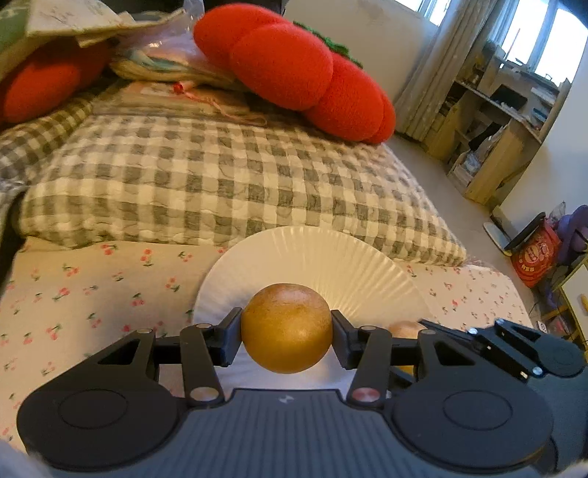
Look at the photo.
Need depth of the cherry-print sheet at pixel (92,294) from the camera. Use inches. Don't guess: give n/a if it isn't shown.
Roughly 7.7 inches.
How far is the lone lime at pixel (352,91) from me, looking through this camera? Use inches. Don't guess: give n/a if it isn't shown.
n/a
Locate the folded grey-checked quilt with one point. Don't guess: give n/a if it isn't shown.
(221,184)
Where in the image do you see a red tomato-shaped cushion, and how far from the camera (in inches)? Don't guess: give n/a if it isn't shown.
(294,70), 10.7 inches
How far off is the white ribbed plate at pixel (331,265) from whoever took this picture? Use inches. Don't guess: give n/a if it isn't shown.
Roughly 10.1 inches.
